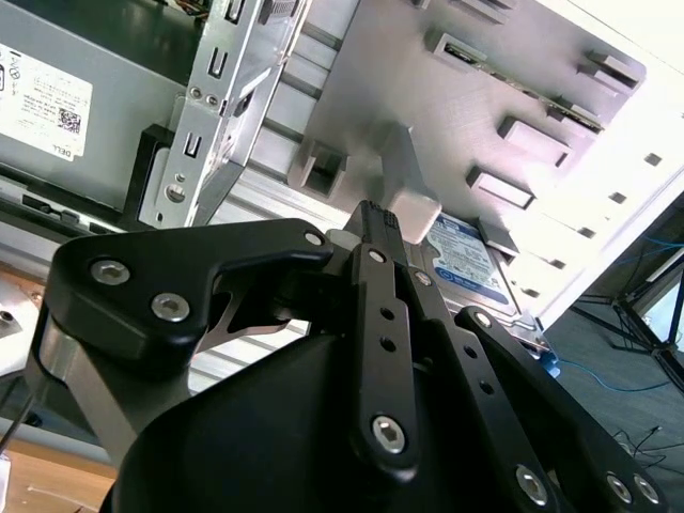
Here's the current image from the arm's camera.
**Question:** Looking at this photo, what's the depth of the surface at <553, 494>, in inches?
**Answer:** 2.6 inches or so.

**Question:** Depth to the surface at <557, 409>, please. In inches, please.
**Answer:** Somewhere near 3.7 inches.

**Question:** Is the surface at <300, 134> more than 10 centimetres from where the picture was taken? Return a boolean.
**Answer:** true

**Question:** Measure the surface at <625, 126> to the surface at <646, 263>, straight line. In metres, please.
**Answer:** Looks like 1.232 metres.

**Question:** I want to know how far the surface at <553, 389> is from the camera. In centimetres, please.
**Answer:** 10.2 centimetres, roughly.

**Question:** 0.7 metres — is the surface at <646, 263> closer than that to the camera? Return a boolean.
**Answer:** false

